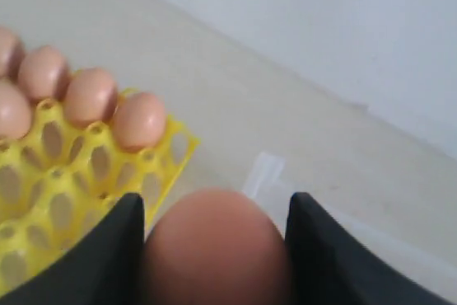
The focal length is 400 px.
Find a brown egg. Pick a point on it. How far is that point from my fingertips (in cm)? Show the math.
Where the fingertips would meet: at (217, 221), depth ≈ 12.0 cm
Brown egg: at (216, 270), depth ≈ 8.2 cm
Forward = object depth − fingertip depth = 8.2 − 12.0 = -3.8 cm
Right of the fingertips ≈ 0.0 cm
Down from the fingertips ≈ 0.0 cm
Straight-line distance = √(forward² + right² + down²) = √((-3.8)² + 0.0² + 0.0²) = 3.8 cm
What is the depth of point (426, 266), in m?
0.348
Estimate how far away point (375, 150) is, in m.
0.430
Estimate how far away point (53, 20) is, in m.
0.496
